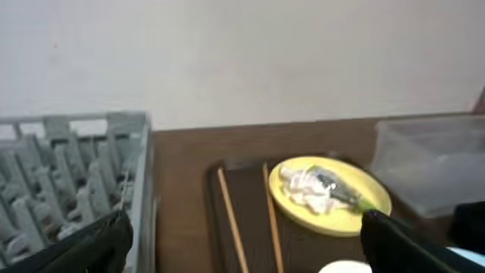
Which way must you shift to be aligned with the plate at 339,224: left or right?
right
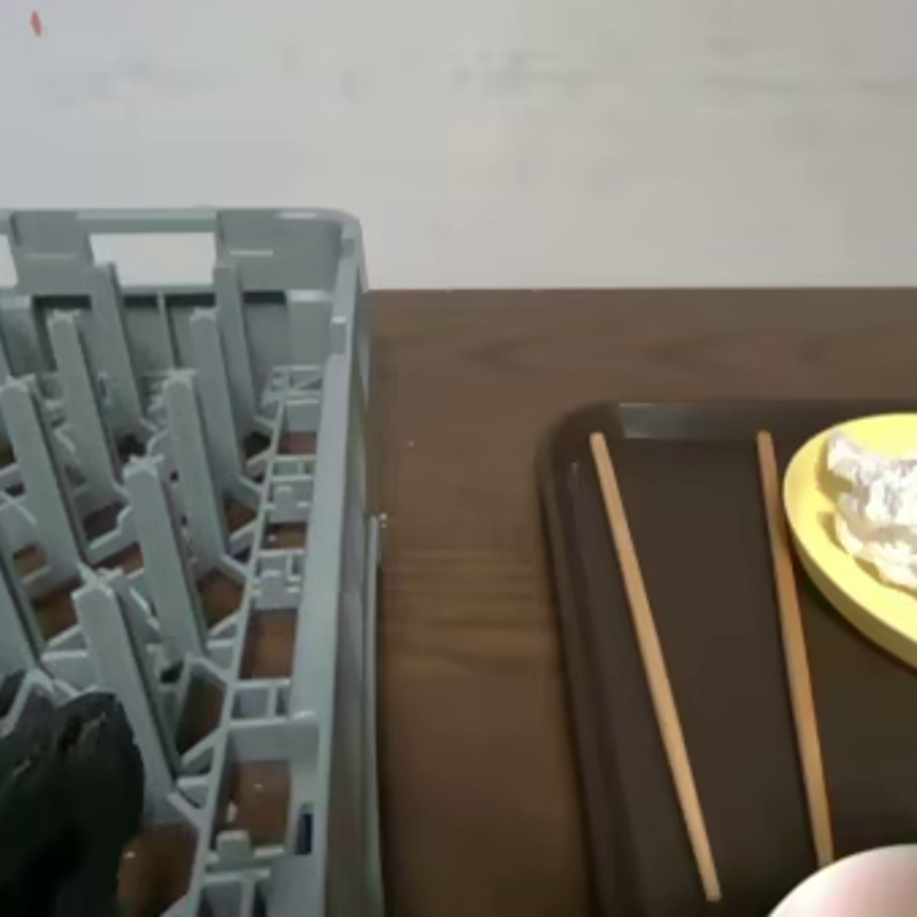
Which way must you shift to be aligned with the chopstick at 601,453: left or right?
right
